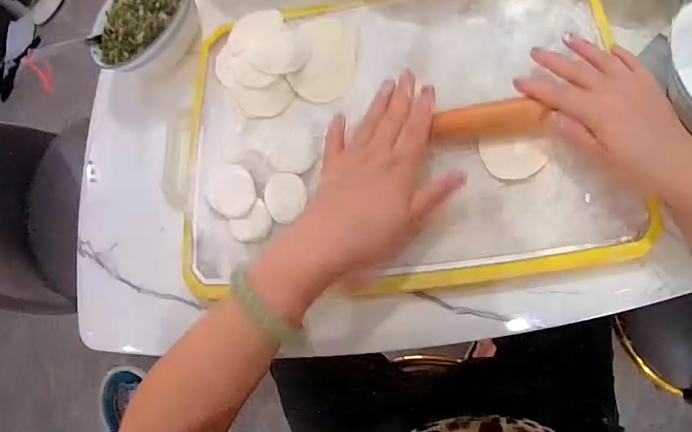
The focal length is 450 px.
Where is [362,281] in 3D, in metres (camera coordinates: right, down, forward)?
(0.013, 0.054, 0.371)

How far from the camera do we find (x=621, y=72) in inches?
11.67

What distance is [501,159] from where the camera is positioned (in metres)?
0.354

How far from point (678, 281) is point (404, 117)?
0.282 m

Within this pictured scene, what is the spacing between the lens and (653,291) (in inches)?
12.34

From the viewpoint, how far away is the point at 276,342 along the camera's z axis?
31.7 cm

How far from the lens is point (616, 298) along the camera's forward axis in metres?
0.323

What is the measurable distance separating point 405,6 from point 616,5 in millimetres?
221

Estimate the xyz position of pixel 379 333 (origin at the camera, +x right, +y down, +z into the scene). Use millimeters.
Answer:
(26, 101, 376)

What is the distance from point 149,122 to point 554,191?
43.1 centimetres

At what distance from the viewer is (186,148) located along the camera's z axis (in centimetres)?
44.5

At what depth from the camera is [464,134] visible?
34.6 cm

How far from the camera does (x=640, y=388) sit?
839 millimetres

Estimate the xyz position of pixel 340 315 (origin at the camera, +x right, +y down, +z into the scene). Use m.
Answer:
(-0.006, 0.086, 0.380)

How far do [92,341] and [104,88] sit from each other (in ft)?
1.060

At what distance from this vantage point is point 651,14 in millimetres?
352
